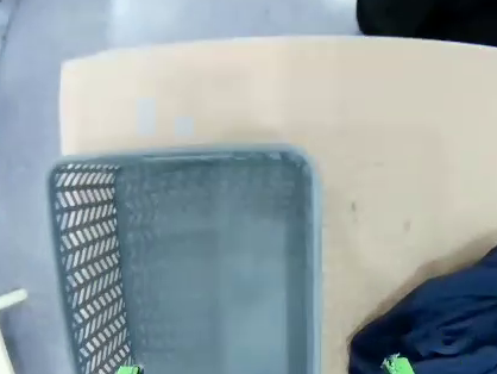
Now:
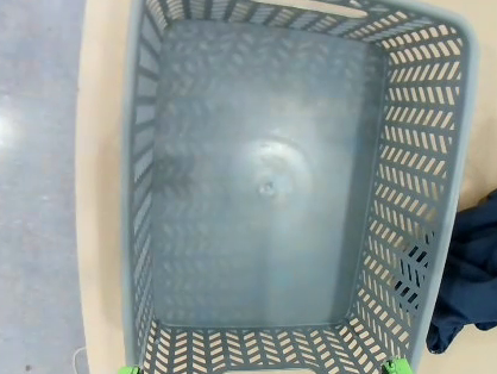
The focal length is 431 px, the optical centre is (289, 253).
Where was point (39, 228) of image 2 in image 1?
hidden
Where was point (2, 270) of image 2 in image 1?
hidden
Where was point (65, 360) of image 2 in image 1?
out of view
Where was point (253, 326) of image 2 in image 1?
out of view
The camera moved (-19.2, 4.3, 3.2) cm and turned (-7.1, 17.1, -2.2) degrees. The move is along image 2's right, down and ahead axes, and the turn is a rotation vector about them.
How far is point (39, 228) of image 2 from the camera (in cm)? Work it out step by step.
In image 1: hidden, so can't triangulate
Estimated depth ~ 115.2 cm
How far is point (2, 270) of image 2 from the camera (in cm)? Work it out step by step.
In image 1: hidden, so can't triangulate
Estimated depth ~ 116.1 cm
